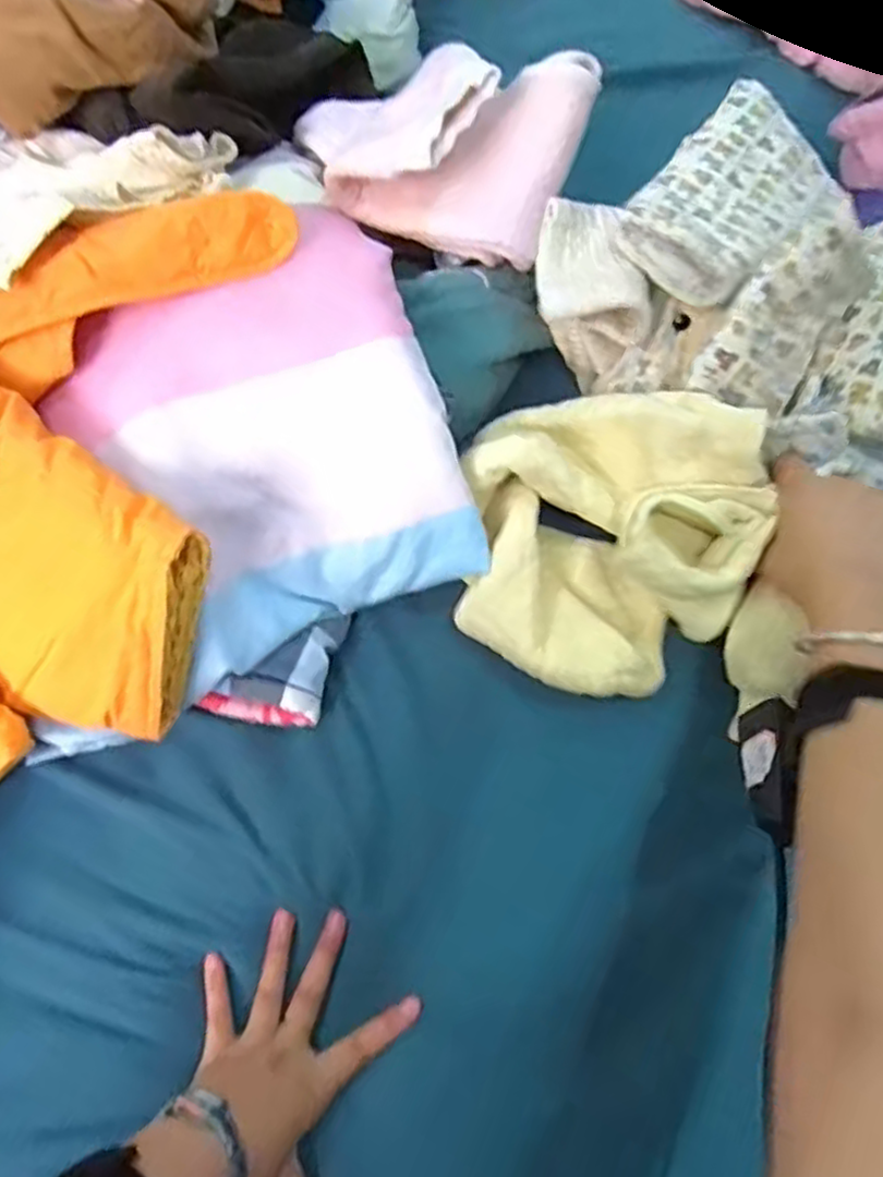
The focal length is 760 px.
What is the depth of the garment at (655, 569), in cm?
48.9
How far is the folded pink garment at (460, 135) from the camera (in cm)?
53.4
